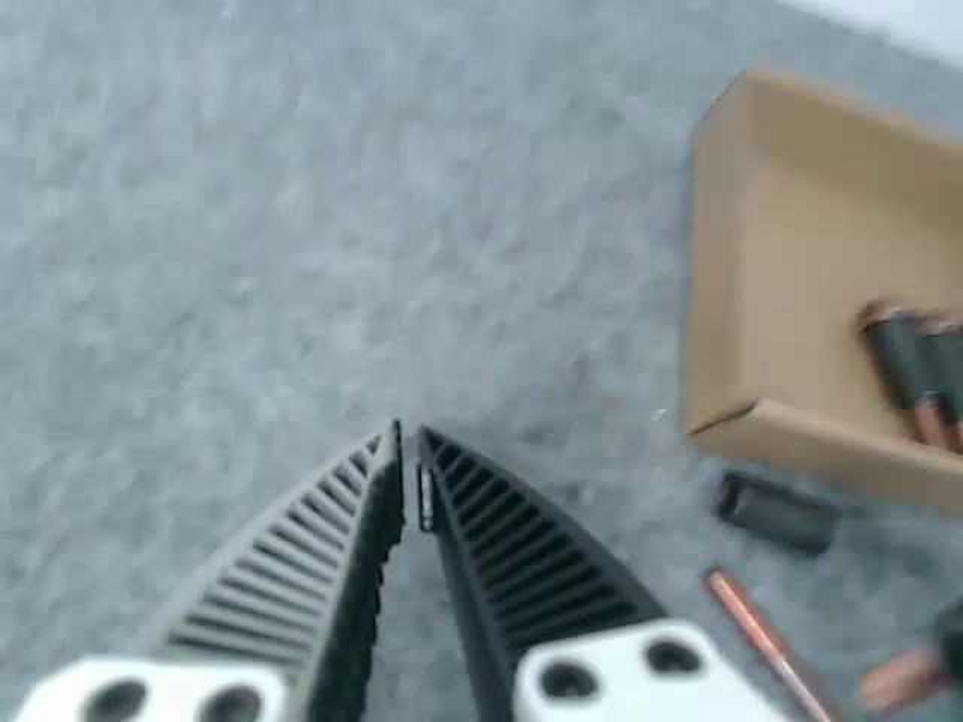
Give your best guess for how wide the loose black sleeve seen at x=775, y=513 is. Answer in mm.
19 mm
What's the as-the-crow-flies distance from the copper bolt seen at x=760, y=634 to the loose black sleeve seen at x=775, y=513?
(A) 23 mm (B) 36 mm
(B)
